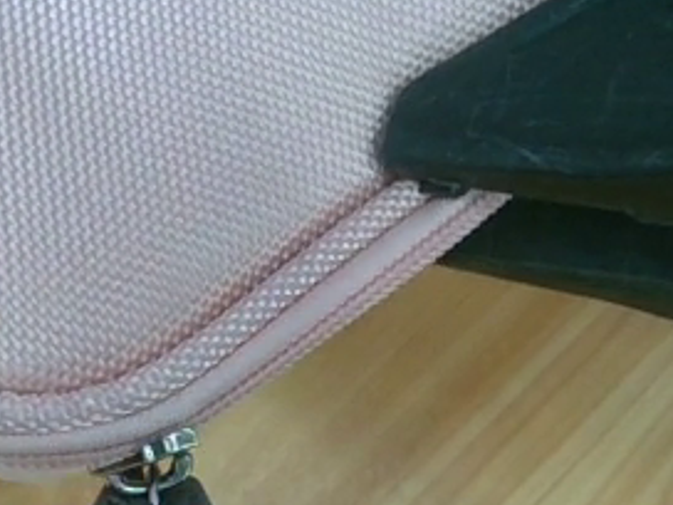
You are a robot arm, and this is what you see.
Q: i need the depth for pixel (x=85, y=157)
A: Around 12.6 centimetres
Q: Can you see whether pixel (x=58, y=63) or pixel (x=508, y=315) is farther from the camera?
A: Pixel (x=508, y=315)
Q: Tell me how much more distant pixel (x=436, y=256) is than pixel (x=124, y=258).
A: Around 3.2 centimetres
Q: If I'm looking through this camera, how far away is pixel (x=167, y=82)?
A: Around 13.0 centimetres
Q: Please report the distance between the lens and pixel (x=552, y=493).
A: Around 23.3 centimetres
